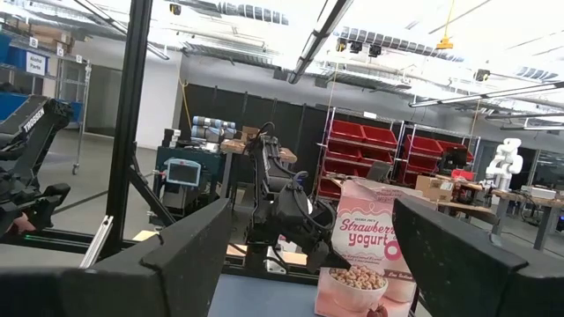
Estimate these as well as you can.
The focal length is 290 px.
Where along the depth axis is the spot at (x=468, y=179), counting from the camera? Tell me briefly.
=> Around 3.32 m.
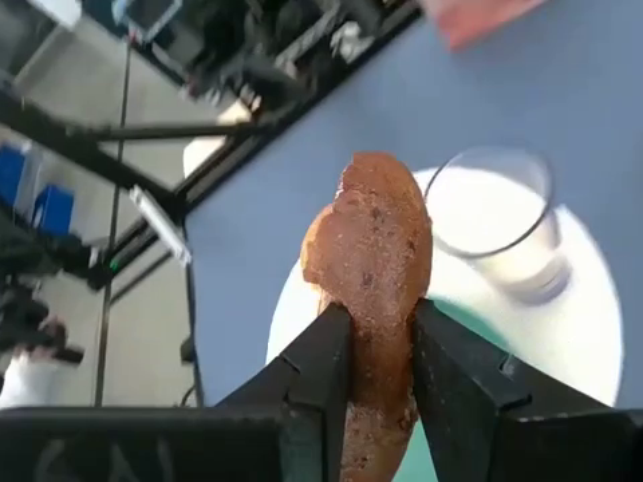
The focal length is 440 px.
Where along the depth axis is the spot at (x=284, y=125), counting from the camera? Tell me briefly.
=> Around 0.69 m.
